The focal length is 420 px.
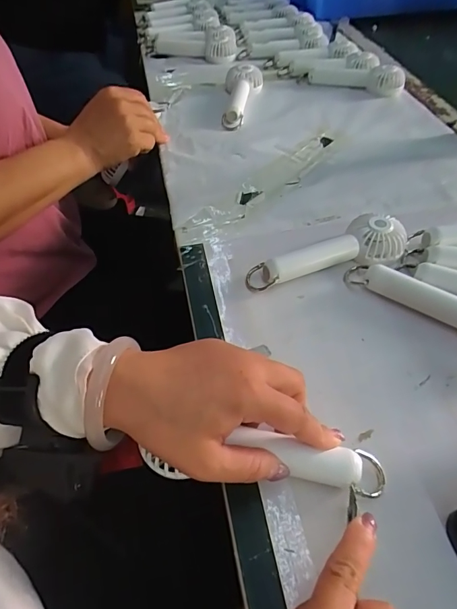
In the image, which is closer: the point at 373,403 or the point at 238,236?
the point at 373,403

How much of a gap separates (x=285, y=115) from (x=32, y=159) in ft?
1.192

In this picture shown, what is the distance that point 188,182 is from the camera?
508 mm

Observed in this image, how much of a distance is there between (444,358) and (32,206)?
1.396 ft

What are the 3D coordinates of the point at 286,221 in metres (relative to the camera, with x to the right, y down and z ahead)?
(0.064, -0.091, 0.462)

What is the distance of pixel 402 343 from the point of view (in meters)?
0.359

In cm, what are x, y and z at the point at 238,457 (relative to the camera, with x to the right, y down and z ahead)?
(0.6, 9.0, 25.0)

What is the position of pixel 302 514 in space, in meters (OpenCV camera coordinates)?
(0.048, 0.135, 0.273)

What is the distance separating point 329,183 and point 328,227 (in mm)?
77

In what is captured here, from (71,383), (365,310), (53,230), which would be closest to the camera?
(71,383)

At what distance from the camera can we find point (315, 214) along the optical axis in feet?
1.543

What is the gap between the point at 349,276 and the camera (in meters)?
0.408

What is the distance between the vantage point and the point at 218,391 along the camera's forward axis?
9.39 inches

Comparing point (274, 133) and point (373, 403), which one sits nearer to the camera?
point (373, 403)

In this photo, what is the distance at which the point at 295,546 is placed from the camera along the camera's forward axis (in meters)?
0.260

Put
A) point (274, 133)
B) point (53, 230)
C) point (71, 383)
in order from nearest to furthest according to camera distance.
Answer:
point (71, 383) < point (53, 230) < point (274, 133)

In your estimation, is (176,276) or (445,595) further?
(176,276)

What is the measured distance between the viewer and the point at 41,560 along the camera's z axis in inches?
10.80

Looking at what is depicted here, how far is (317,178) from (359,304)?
0.198 metres

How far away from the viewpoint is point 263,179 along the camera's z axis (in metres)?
0.513

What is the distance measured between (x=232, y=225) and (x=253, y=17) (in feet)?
2.217

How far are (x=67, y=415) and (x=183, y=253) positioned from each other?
8.89 inches

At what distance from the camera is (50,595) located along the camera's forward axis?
273 mm
